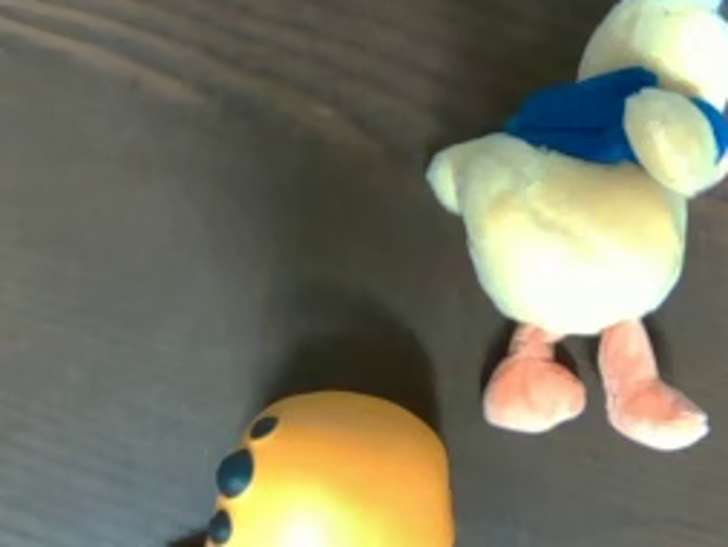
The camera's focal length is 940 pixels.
1. distance camera point (663,277)
26.8 cm.
2. What's the depth of point (151,171) in this frame?
32.0 cm.
3. Is point (260,177) more than 20 cm from where the picture was taken?
Yes.
4. Point (421,208) further away than point (286,464)?
Yes.
5. What's the range from the camera to point (430,225)?
32.2 cm.
6. distance camera point (576,381)
29.9 cm.
7. If I drew a straight line from point (576,381) to point (421,208), how long would it be?
7.8 cm.
8. So how far is point (663,277) from point (151,171)?
17.0 cm.
